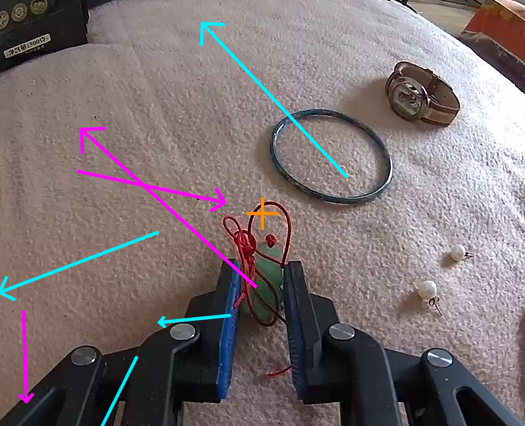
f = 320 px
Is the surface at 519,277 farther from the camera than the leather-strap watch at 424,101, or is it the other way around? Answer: The leather-strap watch at 424,101.
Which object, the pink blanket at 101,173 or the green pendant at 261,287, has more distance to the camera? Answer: The pink blanket.
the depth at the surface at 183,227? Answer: 140 mm.
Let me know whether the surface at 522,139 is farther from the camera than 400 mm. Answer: Nope.
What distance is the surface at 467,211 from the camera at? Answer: 167 mm.
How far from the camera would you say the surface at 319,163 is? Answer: 171 mm.
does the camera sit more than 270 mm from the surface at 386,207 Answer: Nope.
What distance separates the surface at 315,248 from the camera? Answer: 143 mm.
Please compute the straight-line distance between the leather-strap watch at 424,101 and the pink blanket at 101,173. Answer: 208 mm.
